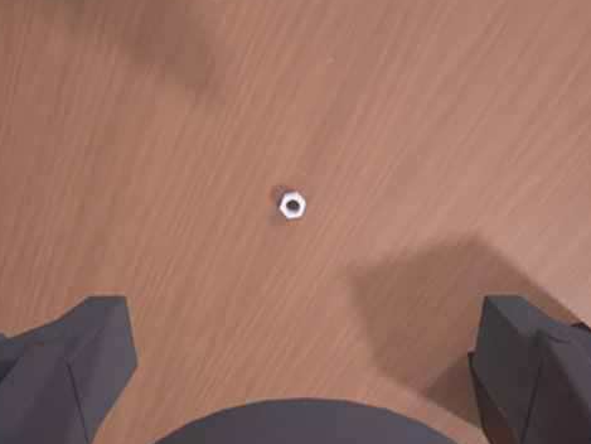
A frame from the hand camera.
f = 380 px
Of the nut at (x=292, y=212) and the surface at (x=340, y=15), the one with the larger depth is the nut at (x=292, y=212).
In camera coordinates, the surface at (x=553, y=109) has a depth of sixteen centimetres.
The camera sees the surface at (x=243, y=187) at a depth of seventeen centimetres.
